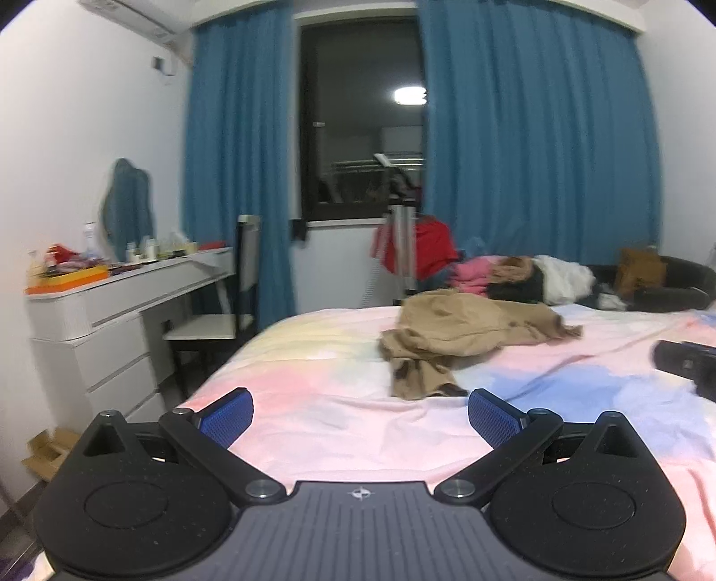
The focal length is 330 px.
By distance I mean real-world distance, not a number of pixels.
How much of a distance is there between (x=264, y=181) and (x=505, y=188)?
1.344 meters

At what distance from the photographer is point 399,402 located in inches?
17.44

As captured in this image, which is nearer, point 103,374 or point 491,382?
point 491,382

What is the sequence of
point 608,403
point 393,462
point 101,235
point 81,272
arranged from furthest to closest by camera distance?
point 101,235 → point 81,272 → point 608,403 → point 393,462

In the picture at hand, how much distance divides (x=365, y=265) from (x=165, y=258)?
110.3 cm

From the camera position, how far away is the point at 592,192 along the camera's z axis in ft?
4.913

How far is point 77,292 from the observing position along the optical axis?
784 millimetres

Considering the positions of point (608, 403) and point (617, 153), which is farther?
point (617, 153)

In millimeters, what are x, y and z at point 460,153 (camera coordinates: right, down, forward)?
(522, -838, 1559)

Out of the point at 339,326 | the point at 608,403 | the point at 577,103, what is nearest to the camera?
the point at 608,403

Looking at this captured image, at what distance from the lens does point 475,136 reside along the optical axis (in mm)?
1534

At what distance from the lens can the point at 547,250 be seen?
5.456 feet

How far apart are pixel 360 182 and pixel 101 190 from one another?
57.90 inches

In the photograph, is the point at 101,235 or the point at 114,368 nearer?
the point at 114,368

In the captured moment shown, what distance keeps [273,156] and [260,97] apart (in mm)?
405

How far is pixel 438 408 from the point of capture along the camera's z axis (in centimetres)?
43.0

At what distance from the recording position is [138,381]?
1059 millimetres

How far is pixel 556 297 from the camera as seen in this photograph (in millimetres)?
1227

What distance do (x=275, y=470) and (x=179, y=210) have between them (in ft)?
6.509

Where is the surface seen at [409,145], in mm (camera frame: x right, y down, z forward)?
(290, -1004, 1811)

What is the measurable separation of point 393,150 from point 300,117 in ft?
2.071

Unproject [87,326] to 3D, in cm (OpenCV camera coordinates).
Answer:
(-90.3, 4.9, 82.8)

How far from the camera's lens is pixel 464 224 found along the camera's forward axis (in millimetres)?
1670
